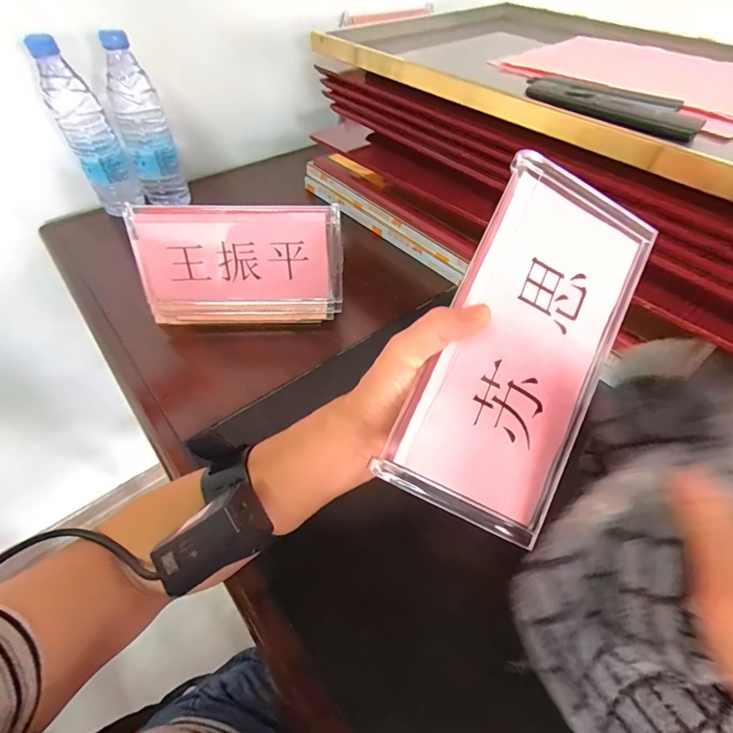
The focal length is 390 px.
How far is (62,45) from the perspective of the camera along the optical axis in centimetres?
52.9

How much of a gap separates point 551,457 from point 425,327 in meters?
0.106

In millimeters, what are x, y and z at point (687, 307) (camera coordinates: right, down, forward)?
(275, -51, 337)

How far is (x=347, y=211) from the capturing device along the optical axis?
0.641 metres

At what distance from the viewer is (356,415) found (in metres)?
0.236

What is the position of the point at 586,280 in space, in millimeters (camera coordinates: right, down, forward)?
(135, -53, 241)

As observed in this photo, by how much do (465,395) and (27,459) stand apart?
982 millimetres

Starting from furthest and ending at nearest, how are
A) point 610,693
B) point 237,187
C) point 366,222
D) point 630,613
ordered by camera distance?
point 237,187
point 366,222
point 610,693
point 630,613

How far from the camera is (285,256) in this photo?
0.423 m

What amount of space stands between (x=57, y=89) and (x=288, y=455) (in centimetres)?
66.2

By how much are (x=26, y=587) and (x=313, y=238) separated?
0.353 metres

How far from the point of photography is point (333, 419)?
0.241m

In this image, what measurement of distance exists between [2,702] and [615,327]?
0.365 meters

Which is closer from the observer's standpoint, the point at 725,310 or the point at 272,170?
the point at 725,310

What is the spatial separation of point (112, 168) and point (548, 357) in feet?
2.432

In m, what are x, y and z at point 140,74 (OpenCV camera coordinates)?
(-0.325, -0.419, 0.569)

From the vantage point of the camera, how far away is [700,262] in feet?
0.995

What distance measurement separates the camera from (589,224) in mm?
245

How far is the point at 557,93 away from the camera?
1.264 feet

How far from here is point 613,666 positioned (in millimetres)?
232

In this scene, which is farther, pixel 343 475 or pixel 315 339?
pixel 315 339

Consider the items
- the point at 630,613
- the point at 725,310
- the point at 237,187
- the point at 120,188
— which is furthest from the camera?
the point at 237,187

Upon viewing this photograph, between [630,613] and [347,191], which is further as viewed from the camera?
[347,191]
